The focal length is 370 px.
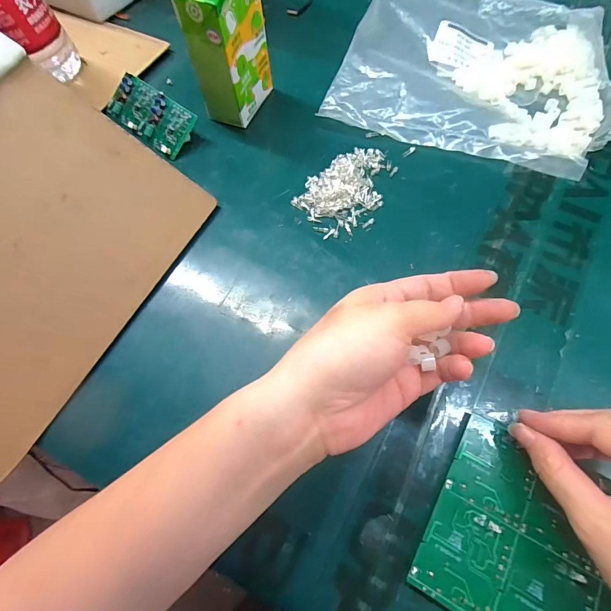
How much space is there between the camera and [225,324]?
28.5cm

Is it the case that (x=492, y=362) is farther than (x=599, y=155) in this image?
No

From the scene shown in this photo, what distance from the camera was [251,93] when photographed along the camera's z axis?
35.4cm

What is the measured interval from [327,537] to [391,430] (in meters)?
0.076

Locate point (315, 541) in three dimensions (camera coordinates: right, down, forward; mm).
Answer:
(6, 143, 226)

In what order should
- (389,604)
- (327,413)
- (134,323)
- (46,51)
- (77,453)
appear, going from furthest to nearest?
(46,51) → (134,323) → (77,453) → (389,604) → (327,413)

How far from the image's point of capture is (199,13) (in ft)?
0.918

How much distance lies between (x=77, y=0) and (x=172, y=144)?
0.789ft

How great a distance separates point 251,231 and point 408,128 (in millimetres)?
178

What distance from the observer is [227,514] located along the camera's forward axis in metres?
0.182

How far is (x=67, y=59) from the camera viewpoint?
40.1 centimetres

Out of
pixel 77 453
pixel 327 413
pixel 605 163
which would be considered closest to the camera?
pixel 327 413

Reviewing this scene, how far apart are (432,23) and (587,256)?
0.273m

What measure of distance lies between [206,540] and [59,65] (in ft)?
1.588

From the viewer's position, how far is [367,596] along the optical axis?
0.702ft

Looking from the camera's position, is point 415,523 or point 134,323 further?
point 134,323

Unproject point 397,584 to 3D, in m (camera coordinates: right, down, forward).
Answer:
(0.054, 0.162, 0.217)

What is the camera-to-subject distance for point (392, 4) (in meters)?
0.382

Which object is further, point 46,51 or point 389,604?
point 46,51

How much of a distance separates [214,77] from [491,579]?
413 millimetres

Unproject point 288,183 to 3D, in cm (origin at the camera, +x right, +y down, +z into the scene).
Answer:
(-1.6, -11.0, 33.6)

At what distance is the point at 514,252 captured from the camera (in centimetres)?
29.8

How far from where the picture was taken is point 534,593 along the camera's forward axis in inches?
8.09
